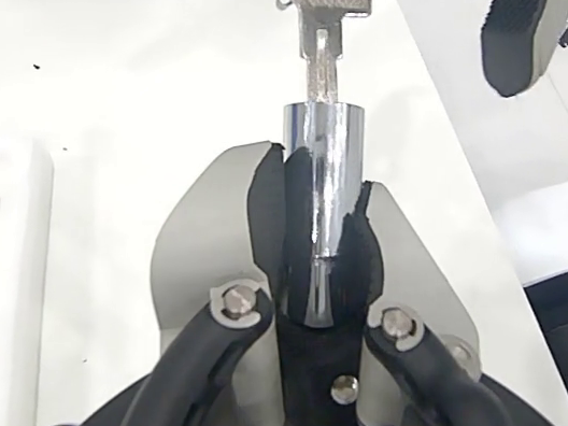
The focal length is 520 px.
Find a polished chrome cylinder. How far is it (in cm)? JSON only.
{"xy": [324, 135], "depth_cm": 11.1}
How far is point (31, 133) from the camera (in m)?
0.420
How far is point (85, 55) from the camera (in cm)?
46.4
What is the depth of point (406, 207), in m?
0.439
